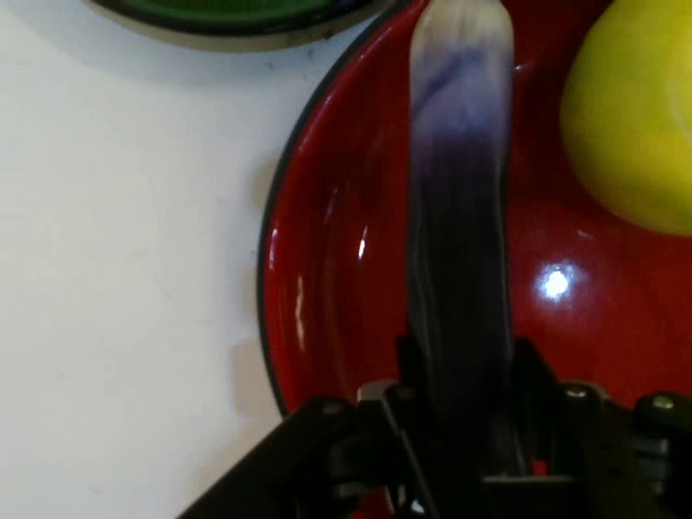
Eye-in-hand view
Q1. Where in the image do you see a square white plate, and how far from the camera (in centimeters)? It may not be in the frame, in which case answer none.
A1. none

Q2. Quick check: how far is the spot at pixel (x=183, y=239) from the spot at pixel (x=217, y=148)? Report lengths in centimeters.
A2. 3.9 cm

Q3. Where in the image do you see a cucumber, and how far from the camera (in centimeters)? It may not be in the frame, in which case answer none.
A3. none

Q4. How far does the camera sit from the spot at pixel (x=75, y=252)? Report lengths in centimeters.
A4. 27.0 cm

